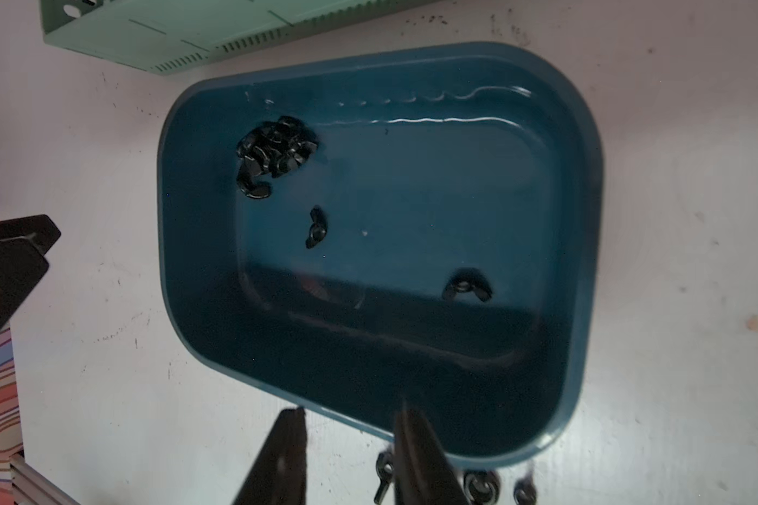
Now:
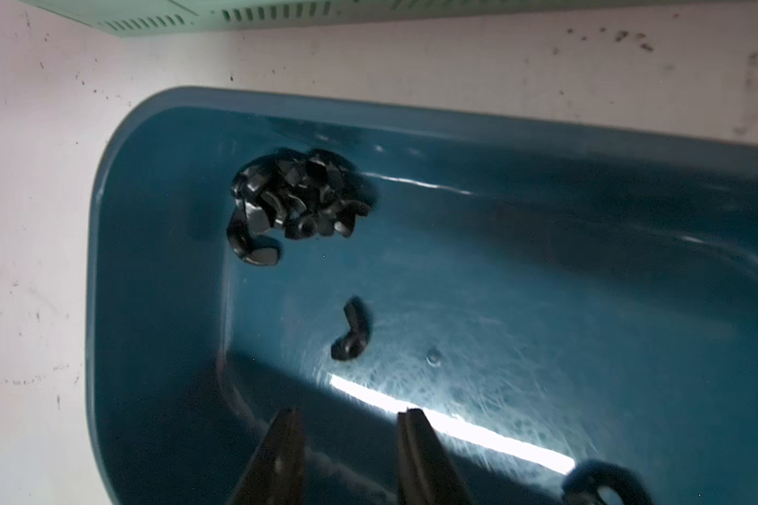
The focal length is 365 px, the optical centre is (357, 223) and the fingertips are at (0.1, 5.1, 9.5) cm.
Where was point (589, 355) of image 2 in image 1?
[443, 204]
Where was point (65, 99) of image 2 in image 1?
[132, 125]
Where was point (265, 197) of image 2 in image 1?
[256, 150]
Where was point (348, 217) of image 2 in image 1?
[304, 152]
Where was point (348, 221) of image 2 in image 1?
[305, 154]
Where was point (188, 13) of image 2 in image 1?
[203, 51]
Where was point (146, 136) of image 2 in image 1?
[184, 118]
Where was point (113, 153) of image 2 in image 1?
[165, 132]
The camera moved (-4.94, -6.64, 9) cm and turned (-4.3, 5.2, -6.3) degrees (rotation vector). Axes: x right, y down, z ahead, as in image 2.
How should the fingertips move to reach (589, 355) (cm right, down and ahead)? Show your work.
Match in image 1: (443, 204)
Lens distortion: small
Corrected for the turn = (443, 204) rotated by (4.3, -5.2, 6.3) degrees = (412, 185)
Disparity in x = 412 - 589 = -177 px
Pixels from centre = 412 - 357 = 55 px
Depth = (focal length · move right - pixels from centre · move ahead) / disparity = (365 · (-4.94) - 55 · 9) / (-177) = (-1803.1 - 495) / (-177) = -2298.1 / (-177) = 13.0 cm
Right of the camera ≈ 8.3 cm
Down from the camera ≈ 4.4 cm
From the fingertips = (right, down, depth) - fingertips = (8.3, 4.4, 13.0) - (0.1, 5.1, 9.5) = (8.2, -0.7, 3.5) cm
Between the fingers? no
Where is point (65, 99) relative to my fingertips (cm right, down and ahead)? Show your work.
Match in image 1: (132, 125)
Lens distortion: small
Corrected for the turn = (132, 125) rotated by (4.3, -5.2, 6.3) degrees = (92, 59)
Disparity in y = 59 - 99 = -40 px
Pixels from centre = 59 - 223 = -164 px
Depth = (focal length · move down - pixels from centre · move ahead) / disparity = (365 · (-6.64) - (-164) · 9) / (-40) = (-2423.6 - (-1476)) / (-40) = -947.6 / (-40) = 23.7 cm
Right of the camera ≈ -19.0 cm
Down from the camera ≈ -7.6 cm
From the fingertips = (right, down, depth) - fingertips = (-19.0, -7.6, 23.7) - (0.1, 5.1, 9.5) = (-19.1, -12.7, 14.2) cm
Between the fingers? no
